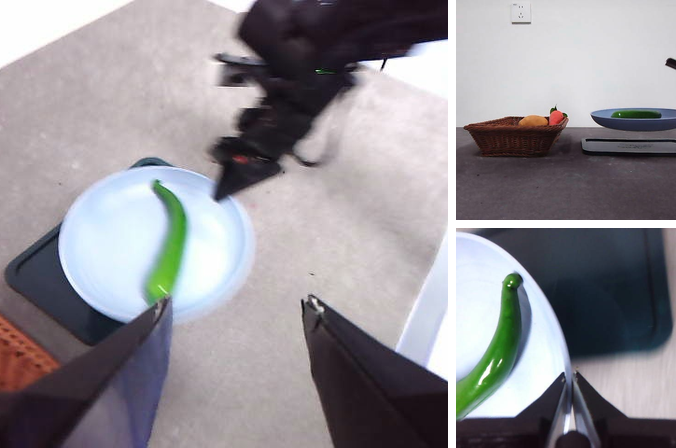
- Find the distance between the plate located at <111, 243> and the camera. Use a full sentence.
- The plate located at <111, 243> has a depth from the camera of 471 mm.
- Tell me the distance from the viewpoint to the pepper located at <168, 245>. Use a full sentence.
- The depth of the pepper located at <168, 245> is 471 mm.
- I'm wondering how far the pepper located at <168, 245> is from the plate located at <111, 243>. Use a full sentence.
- The vector from the plate located at <111, 243> to the pepper located at <168, 245> has a length of 62 mm.
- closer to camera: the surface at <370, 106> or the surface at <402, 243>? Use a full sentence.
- For the surface at <370, 106> versus the surface at <402, 243>, closer to the camera is the surface at <402, 243>.
